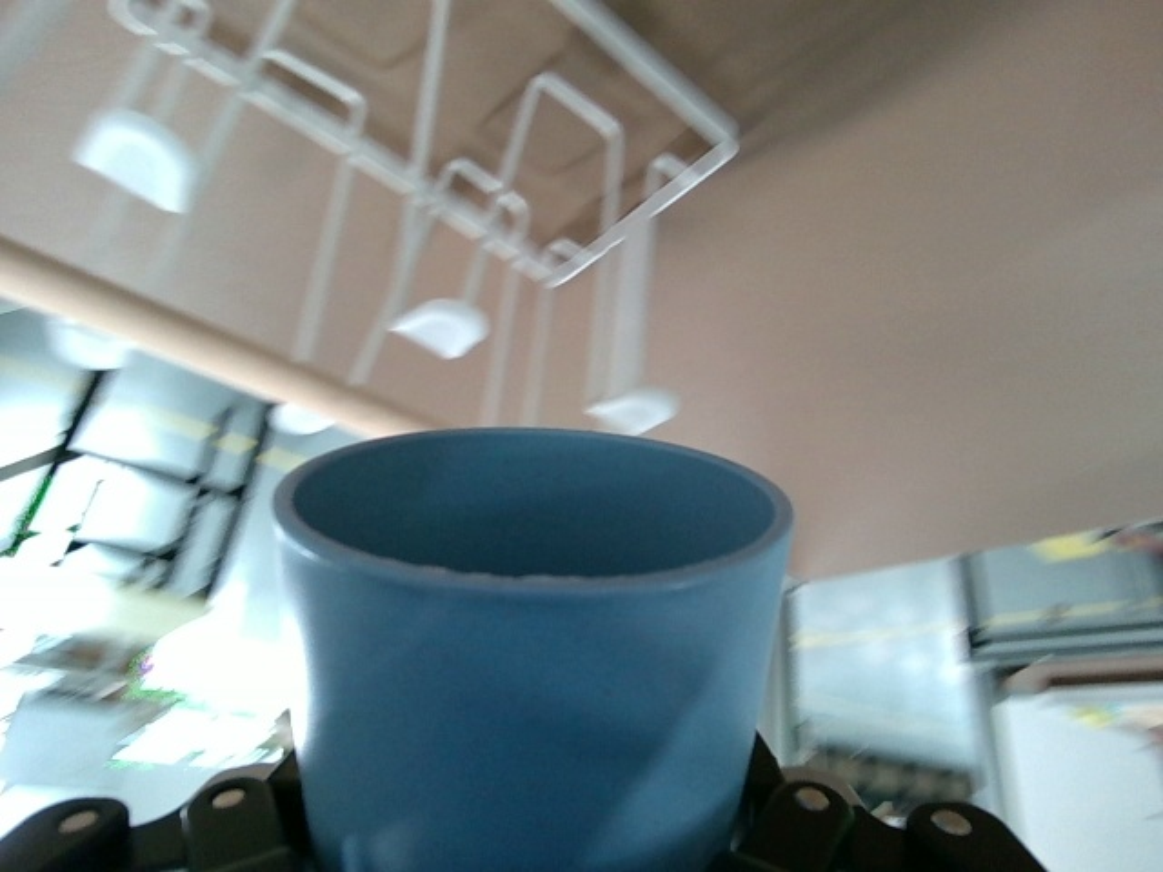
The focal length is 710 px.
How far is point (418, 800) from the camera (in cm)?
8.3
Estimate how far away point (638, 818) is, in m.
0.086
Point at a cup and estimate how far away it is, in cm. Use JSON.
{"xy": [533, 647], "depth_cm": 7.4}
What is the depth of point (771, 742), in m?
0.845
